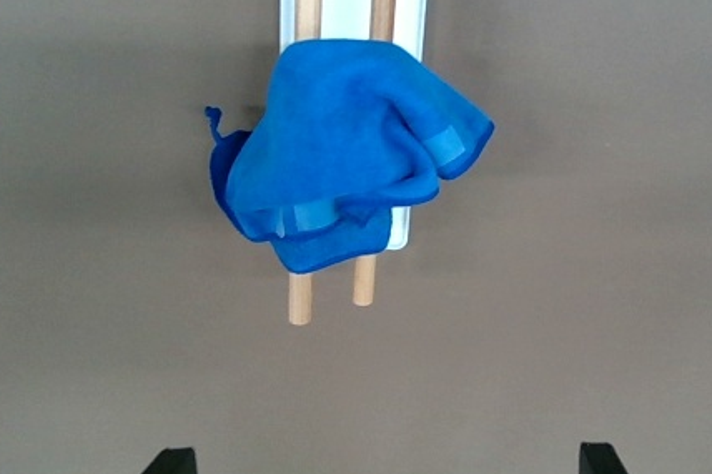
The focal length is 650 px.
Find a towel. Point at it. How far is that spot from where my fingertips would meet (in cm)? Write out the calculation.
Where the fingertips would meet: at (392, 456), depth ≈ 16.4 cm
Towel: at (358, 135), depth ≈ 35.8 cm
Forward = object depth - fingertip depth = 35.8 - 16.4 = 19.4 cm
Right of the fingertips ≈ -3.1 cm
Down from the fingertips ≈ -10.5 cm
Straight-line distance = √(forward² + right² + down²) = √(19.4² + (-3.1)² + (-10.5)²) = 22.3 cm
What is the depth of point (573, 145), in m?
0.532
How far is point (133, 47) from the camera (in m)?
0.481
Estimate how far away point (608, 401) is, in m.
0.631
